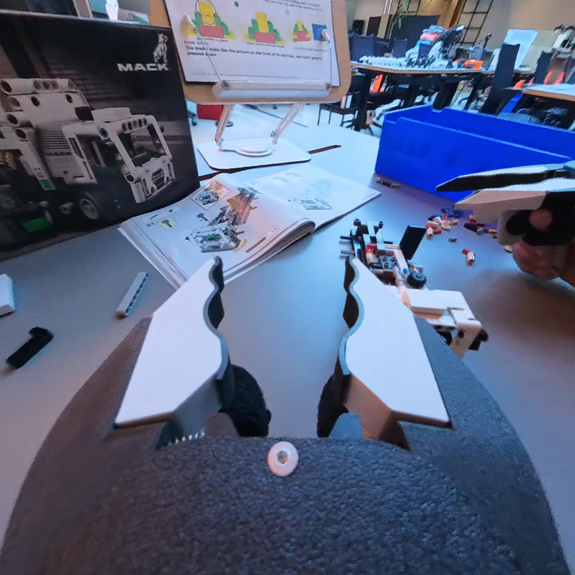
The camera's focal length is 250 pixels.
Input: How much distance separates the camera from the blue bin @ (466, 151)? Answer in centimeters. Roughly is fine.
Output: It's 39 centimeters away.
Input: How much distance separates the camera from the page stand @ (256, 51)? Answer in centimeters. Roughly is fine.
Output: It's 39 centimeters away.
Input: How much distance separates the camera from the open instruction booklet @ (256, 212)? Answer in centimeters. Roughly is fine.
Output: It's 33 centimeters away.
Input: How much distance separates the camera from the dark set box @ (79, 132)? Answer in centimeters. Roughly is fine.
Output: It's 26 centimeters away.
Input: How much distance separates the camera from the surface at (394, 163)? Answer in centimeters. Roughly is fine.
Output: It's 48 centimeters away.
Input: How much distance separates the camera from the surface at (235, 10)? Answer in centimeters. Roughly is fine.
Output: It's 37 centimeters away.
